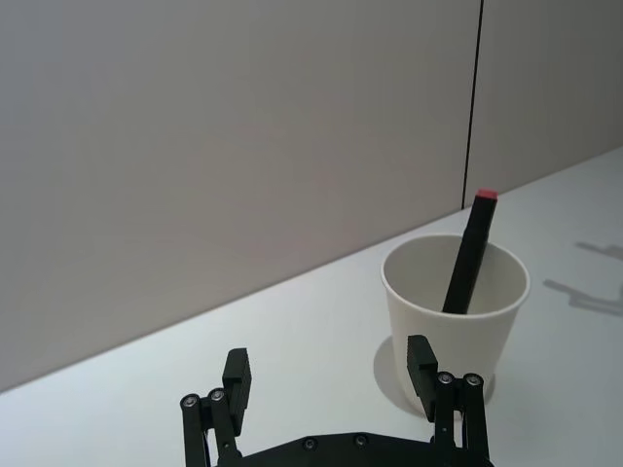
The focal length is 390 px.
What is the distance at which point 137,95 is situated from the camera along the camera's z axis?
294 millimetres

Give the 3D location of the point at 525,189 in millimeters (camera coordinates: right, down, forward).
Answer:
(321, -58, 577)

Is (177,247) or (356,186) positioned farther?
(356,186)

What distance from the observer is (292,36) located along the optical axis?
33.1 cm

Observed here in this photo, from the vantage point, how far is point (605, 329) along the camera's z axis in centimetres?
33.0

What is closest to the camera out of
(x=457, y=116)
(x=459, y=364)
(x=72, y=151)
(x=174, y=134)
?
(x=459, y=364)

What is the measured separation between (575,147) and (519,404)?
512 millimetres

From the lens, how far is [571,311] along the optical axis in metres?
0.35

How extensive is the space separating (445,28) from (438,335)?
1.109 ft

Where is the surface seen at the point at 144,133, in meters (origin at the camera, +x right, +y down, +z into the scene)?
(-0.136, -0.075, 0.307)

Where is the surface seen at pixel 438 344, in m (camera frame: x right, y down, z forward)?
(0.072, 0.068, 0.221)

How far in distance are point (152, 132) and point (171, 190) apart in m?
0.05

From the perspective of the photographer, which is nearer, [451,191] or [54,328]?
[54,328]

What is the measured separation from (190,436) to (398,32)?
38.4cm

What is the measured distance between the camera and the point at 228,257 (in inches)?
15.38

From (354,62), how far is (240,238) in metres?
0.21

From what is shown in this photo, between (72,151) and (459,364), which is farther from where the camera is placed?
(72,151)

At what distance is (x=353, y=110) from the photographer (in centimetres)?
39.2

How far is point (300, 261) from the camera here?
43.8 centimetres

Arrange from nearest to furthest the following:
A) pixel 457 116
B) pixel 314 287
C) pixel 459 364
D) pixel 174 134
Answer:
1. pixel 459 364
2. pixel 174 134
3. pixel 314 287
4. pixel 457 116

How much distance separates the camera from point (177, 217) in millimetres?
349

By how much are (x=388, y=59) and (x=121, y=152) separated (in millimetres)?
267

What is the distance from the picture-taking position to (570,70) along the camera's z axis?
53.2 cm
